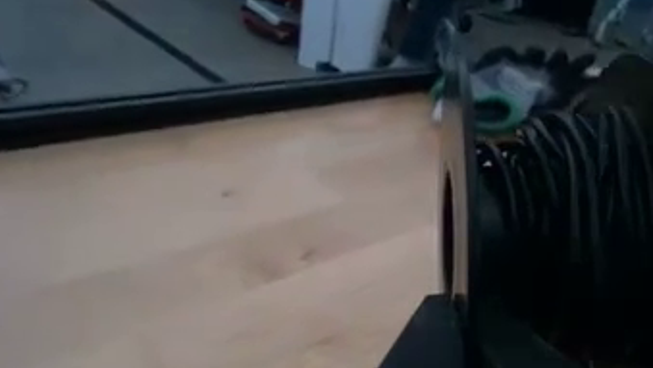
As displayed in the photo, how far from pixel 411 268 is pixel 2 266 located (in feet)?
0.611

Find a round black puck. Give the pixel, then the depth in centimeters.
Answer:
[592,214], 11.5 centimeters

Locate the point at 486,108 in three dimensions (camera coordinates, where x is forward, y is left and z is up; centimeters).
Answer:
(48.4, -12.7, 5.9)

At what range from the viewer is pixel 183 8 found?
3559mm

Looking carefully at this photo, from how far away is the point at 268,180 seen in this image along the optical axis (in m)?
0.387

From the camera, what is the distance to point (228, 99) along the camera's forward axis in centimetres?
45.0

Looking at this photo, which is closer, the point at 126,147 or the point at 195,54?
the point at 126,147

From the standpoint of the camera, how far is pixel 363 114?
50.5cm

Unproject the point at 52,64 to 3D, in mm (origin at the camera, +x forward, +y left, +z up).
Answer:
(2575, 1032, 453)

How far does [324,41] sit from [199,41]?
617 mm

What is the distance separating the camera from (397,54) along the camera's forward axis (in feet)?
9.604

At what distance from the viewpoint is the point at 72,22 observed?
305.6cm

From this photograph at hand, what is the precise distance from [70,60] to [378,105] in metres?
2.398

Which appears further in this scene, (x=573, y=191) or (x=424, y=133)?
(x=424, y=133)

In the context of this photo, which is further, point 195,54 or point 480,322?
point 195,54

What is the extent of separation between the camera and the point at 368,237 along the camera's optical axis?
0.346 meters

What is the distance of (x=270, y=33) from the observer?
10.997ft
